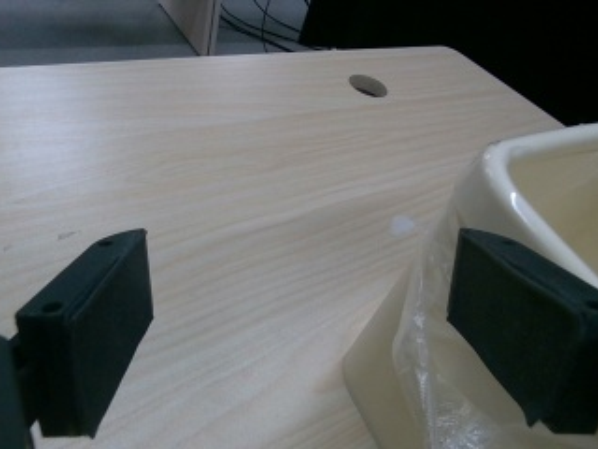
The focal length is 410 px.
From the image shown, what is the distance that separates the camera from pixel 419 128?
459 mm

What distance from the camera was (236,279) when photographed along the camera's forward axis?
0.855ft

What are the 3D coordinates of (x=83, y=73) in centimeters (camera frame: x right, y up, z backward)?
(-19.9, 13.9, -35.9)

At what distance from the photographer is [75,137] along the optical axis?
0.30m

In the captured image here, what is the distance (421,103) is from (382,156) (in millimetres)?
142

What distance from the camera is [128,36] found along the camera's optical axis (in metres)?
1.68

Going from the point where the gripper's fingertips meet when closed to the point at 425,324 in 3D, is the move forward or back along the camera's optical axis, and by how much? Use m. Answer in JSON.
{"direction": "forward", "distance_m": 0.033}

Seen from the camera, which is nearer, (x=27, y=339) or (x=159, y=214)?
(x=27, y=339)

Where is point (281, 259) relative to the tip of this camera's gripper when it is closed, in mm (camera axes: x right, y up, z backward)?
(-14, -17, -169)

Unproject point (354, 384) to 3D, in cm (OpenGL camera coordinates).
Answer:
(3.0, -8.9, -22.8)

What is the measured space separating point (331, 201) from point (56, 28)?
1.77m

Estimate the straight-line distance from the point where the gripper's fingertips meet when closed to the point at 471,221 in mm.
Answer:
59

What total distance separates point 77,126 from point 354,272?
0.24 metres

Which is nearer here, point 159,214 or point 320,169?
point 159,214

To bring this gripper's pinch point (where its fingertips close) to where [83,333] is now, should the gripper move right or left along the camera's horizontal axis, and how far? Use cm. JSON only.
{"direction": "left", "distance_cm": 3.7}

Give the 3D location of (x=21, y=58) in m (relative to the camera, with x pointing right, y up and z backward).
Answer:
(-0.997, 0.595, -1.382)

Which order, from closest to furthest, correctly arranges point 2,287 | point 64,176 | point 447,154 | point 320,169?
point 2,287
point 64,176
point 320,169
point 447,154

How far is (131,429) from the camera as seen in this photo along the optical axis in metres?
0.19

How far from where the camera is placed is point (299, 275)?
27.8cm

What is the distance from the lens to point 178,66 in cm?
41.0

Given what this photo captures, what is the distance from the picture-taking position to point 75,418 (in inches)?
2.55

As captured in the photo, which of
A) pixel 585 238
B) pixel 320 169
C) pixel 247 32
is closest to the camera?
pixel 585 238

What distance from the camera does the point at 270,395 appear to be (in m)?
0.22

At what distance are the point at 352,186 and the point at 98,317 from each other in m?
0.30

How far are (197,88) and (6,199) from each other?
20.4 centimetres

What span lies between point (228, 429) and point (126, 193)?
173 millimetres
